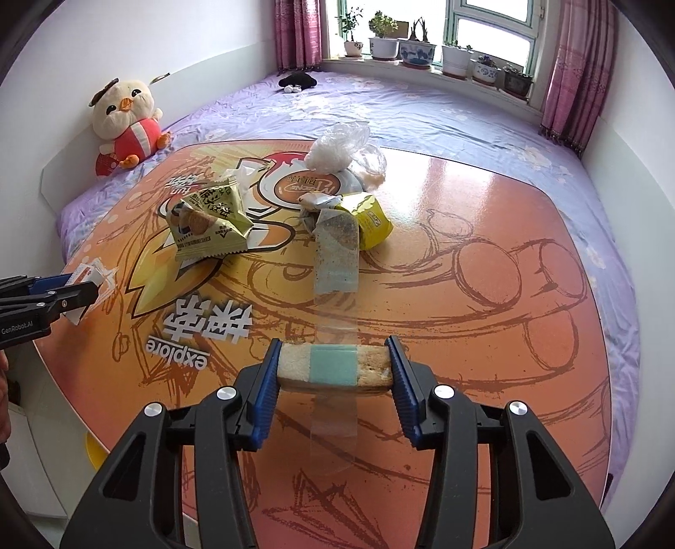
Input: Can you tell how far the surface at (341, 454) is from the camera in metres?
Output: 0.099
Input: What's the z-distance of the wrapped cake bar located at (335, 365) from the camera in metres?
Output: 0.102
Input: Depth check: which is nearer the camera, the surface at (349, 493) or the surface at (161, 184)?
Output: surface at (349, 493)
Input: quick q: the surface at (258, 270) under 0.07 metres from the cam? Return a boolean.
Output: False
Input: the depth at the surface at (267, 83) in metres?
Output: 1.327
